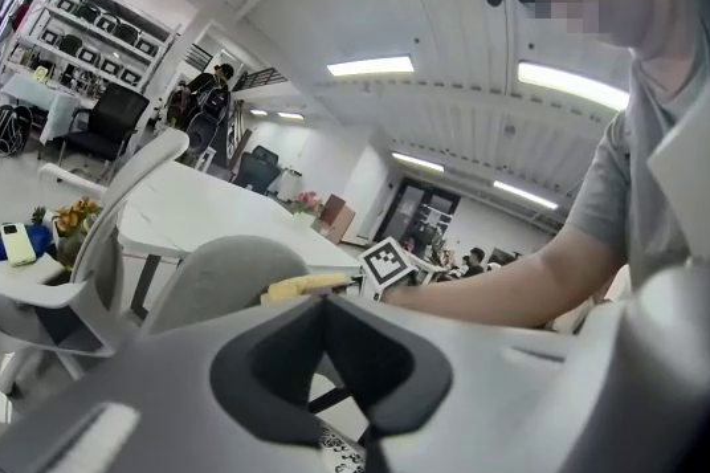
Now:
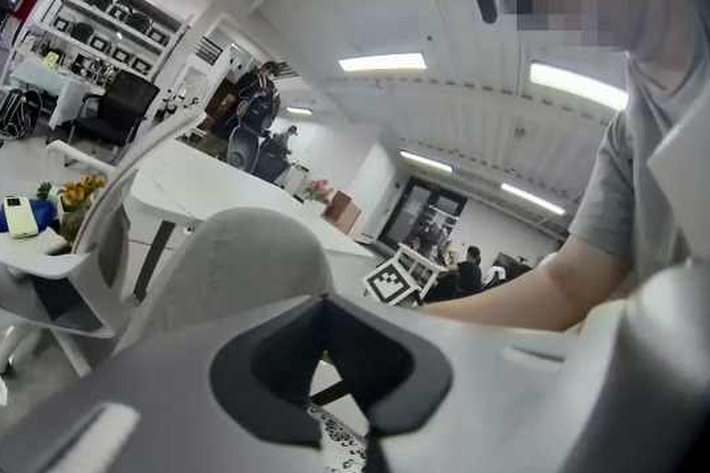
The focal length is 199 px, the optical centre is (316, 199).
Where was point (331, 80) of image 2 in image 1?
[321, 84]
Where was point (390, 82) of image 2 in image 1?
[379, 85]
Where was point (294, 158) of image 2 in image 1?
[287, 163]
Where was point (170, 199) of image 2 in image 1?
[158, 233]
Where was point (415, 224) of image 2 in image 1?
[409, 224]
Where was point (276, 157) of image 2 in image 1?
[267, 163]
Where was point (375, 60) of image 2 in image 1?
[363, 64]
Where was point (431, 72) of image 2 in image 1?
[419, 74]
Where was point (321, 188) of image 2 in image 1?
[309, 201]
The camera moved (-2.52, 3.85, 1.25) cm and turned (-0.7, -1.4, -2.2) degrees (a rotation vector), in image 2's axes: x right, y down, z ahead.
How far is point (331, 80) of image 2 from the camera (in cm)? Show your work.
In image 1: (321, 84)
Lens distortion: too large to triangulate
Depth by eye ≈ 357.6 cm
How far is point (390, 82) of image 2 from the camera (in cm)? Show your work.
In image 1: (379, 85)
Lens distortion: too large to triangulate
Depth by eye ≈ 273.7 cm
